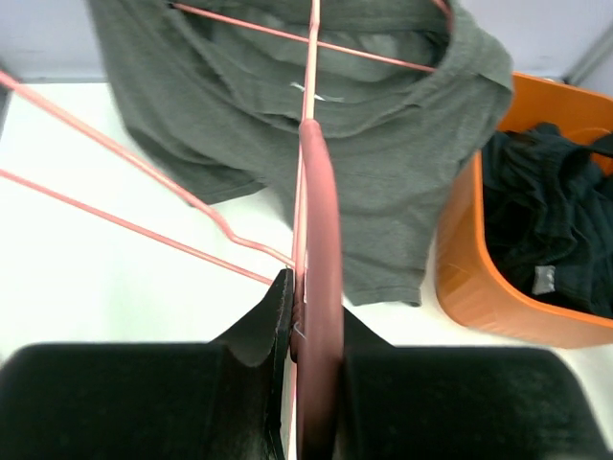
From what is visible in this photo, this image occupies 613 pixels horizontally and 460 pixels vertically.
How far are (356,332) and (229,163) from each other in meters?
0.465

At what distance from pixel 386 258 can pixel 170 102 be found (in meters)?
0.359

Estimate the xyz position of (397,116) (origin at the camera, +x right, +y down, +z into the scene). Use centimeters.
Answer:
(9.5, -12.3, 39.3)

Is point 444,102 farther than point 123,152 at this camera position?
No

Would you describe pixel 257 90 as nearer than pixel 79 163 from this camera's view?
Yes

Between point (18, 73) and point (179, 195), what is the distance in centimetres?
39.9

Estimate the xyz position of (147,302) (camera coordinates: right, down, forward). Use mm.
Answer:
(-216, 93, 502)

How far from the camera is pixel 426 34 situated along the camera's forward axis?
36.0cm

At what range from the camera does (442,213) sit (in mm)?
581

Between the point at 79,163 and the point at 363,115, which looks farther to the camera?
the point at 79,163

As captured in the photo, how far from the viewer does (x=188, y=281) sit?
52.3 centimetres

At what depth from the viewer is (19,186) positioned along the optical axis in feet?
1.830

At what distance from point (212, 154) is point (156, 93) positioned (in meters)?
0.114

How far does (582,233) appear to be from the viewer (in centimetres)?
48.1

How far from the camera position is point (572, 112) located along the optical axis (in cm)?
59.2

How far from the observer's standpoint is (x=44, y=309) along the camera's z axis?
1.580 ft

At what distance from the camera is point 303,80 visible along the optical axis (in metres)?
0.419

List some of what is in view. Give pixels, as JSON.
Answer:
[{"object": "pink wire hanger", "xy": [316, 220]}]
